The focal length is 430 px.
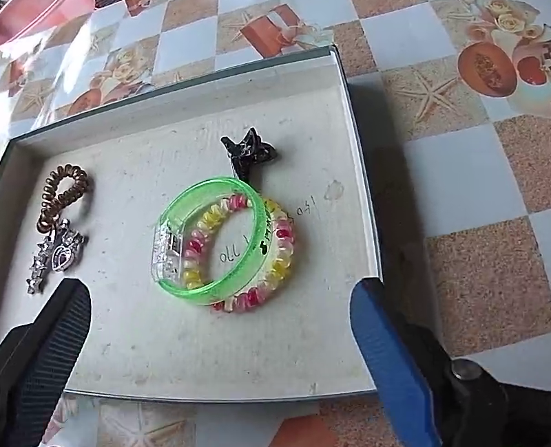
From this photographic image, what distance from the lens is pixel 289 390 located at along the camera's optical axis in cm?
20.0

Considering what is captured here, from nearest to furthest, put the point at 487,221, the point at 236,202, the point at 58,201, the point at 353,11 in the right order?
1. the point at 487,221
2. the point at 236,202
3. the point at 58,201
4. the point at 353,11

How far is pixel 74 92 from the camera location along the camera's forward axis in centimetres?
38.7

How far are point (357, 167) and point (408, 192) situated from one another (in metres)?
0.033

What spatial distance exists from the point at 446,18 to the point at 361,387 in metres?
0.271

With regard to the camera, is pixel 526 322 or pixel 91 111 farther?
pixel 91 111

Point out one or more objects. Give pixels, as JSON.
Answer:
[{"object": "pink-and-yellow coil tie", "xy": [272, 277]}, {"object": "green bangle", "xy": [217, 249]}]

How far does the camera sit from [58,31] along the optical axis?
1.557 feet

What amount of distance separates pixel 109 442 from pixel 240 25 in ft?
1.147

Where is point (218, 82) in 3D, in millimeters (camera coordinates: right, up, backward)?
(-39, 98, -283)

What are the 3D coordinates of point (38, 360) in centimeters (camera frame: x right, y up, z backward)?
(-4.8, -3.0, -7.5)

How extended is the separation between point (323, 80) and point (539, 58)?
163 millimetres

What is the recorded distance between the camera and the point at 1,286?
283mm

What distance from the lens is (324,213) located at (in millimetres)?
240

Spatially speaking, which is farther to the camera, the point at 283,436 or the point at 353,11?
the point at 353,11

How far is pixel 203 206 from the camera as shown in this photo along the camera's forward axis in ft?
0.830

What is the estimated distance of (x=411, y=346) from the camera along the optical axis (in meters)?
0.082

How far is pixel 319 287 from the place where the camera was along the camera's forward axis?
0.221 meters
